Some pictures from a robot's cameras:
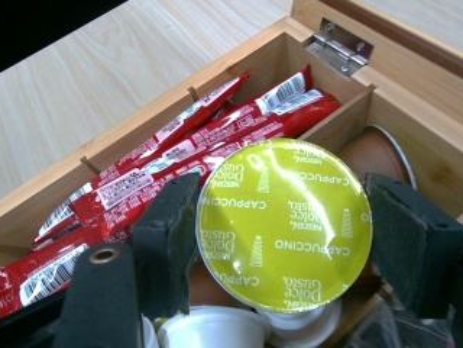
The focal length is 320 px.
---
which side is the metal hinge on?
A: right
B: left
A: right
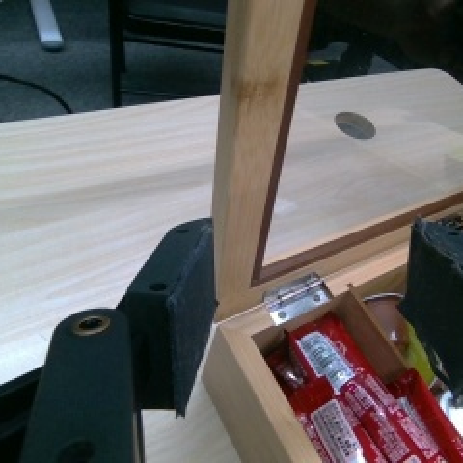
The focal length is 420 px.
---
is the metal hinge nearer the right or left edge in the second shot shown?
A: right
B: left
A: right
